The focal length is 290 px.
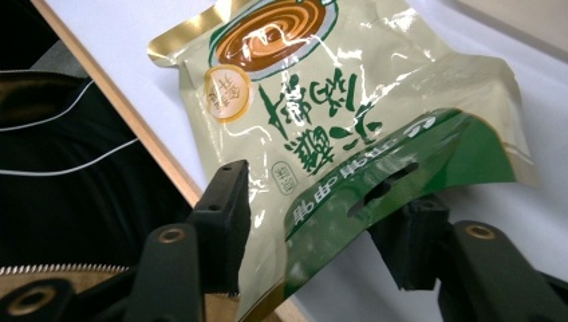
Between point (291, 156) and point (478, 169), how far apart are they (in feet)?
0.25

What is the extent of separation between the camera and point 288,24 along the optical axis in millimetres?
145

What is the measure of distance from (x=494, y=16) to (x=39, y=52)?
1771 millimetres

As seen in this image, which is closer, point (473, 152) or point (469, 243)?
point (469, 243)

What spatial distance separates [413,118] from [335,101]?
36mm

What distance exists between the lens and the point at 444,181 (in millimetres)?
76

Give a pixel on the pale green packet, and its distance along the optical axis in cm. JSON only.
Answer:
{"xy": [315, 126], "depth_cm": 14.2}

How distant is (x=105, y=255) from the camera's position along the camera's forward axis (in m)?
0.21

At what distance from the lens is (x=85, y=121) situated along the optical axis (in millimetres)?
321

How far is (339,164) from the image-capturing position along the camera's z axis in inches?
5.24

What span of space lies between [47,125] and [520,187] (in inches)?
15.70

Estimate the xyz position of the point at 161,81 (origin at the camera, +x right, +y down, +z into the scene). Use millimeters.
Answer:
(-79, -52, 188)

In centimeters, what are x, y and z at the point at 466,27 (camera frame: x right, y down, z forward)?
(8.5, -6.2, 13.5)

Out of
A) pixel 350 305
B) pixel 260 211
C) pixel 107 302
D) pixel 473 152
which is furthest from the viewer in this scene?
pixel 260 211

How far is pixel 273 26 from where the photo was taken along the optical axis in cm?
14.7

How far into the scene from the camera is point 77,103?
0.33 m

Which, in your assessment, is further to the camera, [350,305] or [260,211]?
[260,211]

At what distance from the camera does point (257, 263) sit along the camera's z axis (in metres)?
0.12
